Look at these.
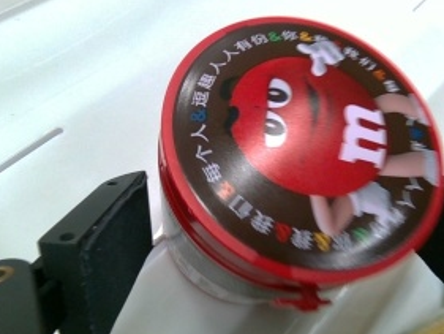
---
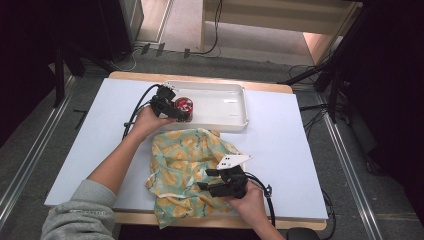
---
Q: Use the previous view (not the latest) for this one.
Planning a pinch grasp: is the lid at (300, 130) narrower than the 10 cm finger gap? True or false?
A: true
